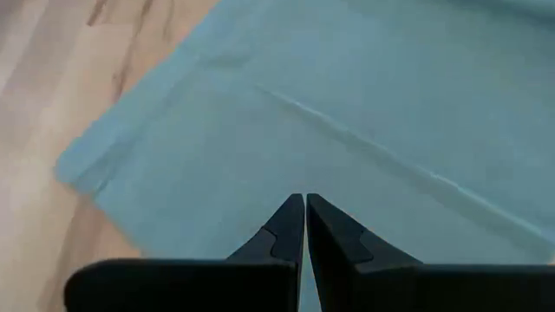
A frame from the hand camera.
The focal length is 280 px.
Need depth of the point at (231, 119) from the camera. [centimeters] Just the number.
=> 16.3
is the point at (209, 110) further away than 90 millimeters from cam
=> Yes
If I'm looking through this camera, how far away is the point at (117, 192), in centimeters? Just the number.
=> 15.4
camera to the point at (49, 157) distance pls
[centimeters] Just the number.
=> 16.8
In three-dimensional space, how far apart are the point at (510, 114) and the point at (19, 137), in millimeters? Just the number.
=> 287
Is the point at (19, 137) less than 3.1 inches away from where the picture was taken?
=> No
